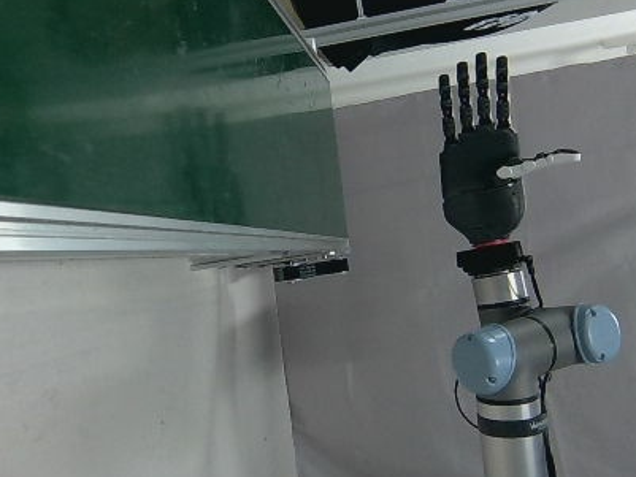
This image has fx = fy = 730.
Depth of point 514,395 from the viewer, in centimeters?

89.4

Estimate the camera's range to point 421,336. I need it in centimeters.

138.5

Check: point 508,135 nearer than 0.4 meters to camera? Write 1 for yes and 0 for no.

0

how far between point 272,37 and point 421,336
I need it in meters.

0.763

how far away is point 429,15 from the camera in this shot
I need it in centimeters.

139.5

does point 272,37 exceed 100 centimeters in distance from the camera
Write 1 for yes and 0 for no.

0

